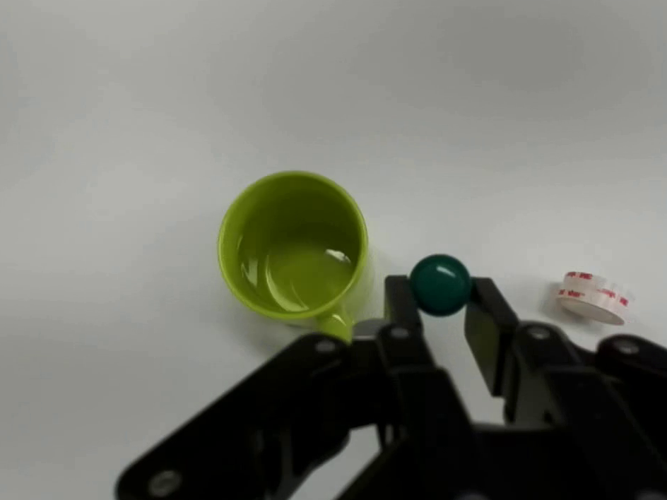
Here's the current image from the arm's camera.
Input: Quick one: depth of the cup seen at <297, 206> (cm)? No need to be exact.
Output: about 32 cm
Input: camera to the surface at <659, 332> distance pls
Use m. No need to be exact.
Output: about 0.34 m
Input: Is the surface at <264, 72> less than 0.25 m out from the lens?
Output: no
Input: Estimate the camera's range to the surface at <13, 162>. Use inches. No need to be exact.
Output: about 17 in
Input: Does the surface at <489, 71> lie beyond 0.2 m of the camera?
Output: yes
